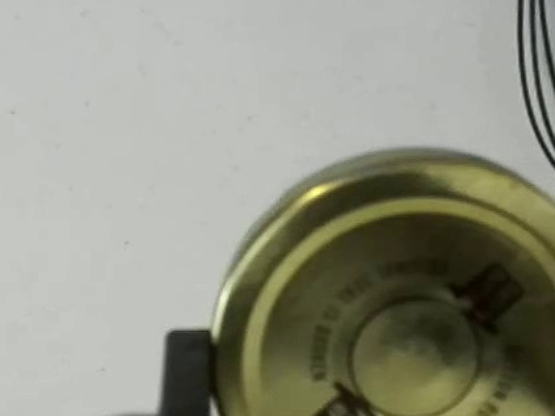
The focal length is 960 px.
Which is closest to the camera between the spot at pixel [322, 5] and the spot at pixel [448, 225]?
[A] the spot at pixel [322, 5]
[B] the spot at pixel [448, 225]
B
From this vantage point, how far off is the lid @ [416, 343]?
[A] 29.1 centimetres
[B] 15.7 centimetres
B
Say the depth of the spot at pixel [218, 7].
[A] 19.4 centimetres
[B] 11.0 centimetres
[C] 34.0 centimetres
C
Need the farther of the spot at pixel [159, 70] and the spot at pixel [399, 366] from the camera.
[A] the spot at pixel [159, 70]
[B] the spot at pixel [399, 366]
A
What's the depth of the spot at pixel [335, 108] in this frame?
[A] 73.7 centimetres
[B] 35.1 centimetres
B
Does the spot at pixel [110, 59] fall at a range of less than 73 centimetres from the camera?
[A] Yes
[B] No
A
